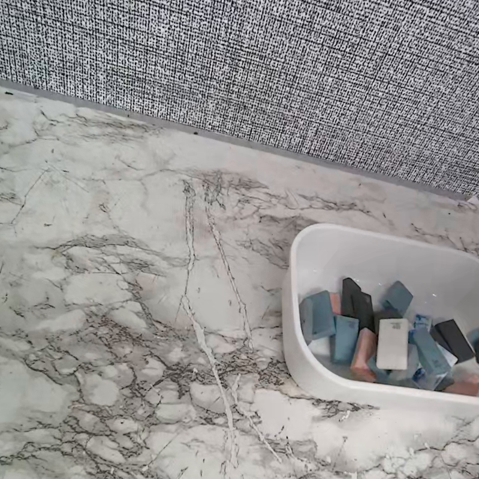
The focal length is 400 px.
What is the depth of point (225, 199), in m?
0.47
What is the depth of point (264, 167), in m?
0.52
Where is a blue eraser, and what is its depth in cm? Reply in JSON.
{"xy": [345, 324], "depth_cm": 39.7}
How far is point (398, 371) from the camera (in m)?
0.36
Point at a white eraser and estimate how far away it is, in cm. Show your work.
Location: (392, 326)
Endpoints: (391, 369), (394, 318)
Span in the image = √((394 − 391)² + (369 − 318)²) = 51 px
True span ≈ 4.4 cm
Distance from the camera = focal length × true span ÷ span in the image = 400 × 4.4 ÷ 51 = 34.5 cm
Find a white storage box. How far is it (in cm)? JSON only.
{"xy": [457, 289], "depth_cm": 44.8}
